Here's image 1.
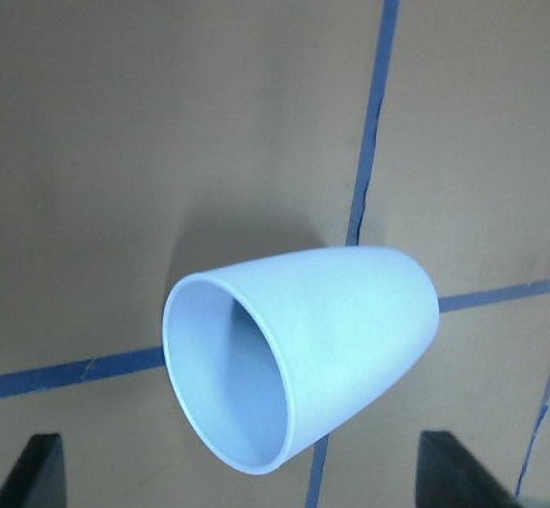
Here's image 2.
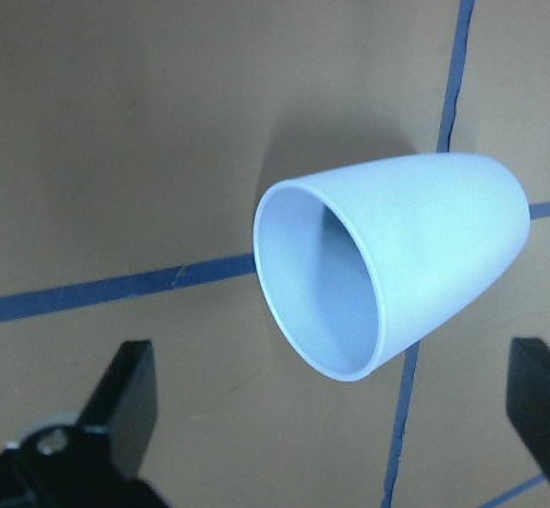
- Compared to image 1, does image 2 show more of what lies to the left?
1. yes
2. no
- 1
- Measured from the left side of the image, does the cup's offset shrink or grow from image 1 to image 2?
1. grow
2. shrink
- 1
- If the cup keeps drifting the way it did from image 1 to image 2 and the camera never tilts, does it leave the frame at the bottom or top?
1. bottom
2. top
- 2
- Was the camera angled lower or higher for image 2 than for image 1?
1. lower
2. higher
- 1
